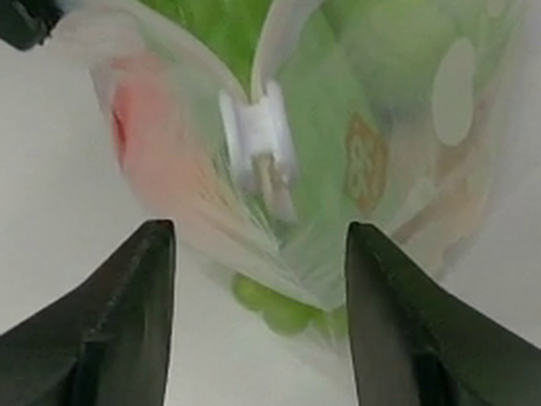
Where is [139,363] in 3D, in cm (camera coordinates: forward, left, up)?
(10.9, 1.7, -2.1)

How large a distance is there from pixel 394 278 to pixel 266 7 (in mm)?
108

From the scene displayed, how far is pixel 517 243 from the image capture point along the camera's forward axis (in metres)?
0.343

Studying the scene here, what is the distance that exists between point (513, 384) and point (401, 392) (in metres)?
0.018

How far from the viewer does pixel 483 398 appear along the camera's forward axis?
7.3cm

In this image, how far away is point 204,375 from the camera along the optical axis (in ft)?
1.128

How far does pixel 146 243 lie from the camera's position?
0.428 feet

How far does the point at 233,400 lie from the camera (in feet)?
1.112

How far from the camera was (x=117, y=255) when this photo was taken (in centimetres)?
12.7

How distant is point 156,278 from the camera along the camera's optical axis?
0.125 meters

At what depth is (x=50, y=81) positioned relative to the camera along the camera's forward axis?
40.4cm

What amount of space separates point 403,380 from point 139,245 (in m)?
0.053

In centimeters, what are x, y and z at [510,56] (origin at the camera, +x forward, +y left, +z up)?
(37.2, -11.1, 6.8)
